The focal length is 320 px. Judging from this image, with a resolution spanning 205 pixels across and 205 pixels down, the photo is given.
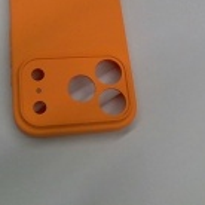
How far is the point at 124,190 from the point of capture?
0.654 feet

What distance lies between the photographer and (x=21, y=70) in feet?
0.627

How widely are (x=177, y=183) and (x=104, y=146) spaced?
5.1cm

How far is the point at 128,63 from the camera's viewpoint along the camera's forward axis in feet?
0.679

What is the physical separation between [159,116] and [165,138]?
15 mm

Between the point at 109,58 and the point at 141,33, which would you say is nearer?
the point at 109,58

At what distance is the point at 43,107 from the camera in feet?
0.633

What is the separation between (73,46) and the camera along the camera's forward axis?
20.4cm

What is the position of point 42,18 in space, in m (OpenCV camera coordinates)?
(-0.039, -0.055, 0.205)

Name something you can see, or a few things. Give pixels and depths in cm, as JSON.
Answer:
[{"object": "case", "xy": [67, 29], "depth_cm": 20.6}]

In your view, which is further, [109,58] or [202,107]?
[202,107]

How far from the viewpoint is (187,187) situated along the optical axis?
0.681ft

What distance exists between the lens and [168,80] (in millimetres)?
224

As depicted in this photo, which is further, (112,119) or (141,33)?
(141,33)

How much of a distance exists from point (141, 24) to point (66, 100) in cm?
8.4

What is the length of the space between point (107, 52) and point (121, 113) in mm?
41

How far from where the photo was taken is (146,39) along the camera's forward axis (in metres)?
0.229

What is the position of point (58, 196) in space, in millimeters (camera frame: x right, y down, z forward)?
(-26, 54, 191)
